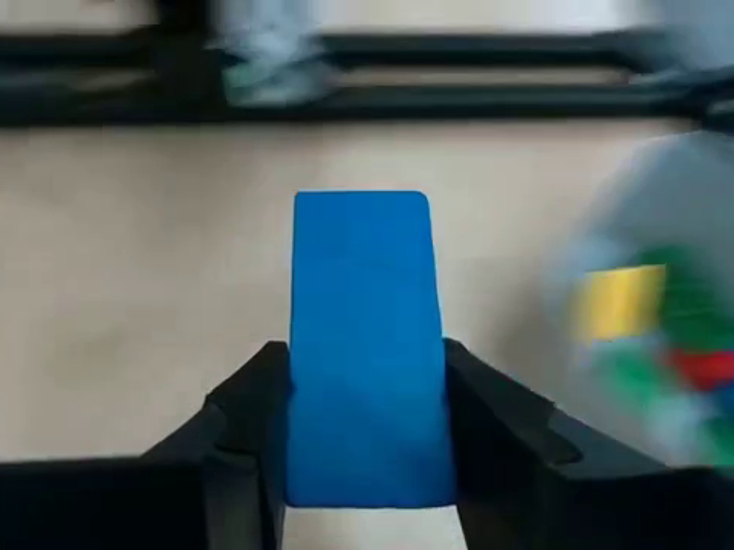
<question>The longer blue block seen at (369, 404) is staying where it is; to get the yellow block seen at (620, 297) there, must it go farther from the camera or closer to it?</question>
<answer>closer</answer>
<question>Seen in the photo, is the longer blue block seen at (369, 404) positioned left or right of the yellow block seen at (620, 297)?</question>
<answer>left</answer>
<question>Is the yellow block seen at (620, 297) located up or down from the longer blue block seen at (369, 404), as seen in the picture?</question>
<answer>up</answer>
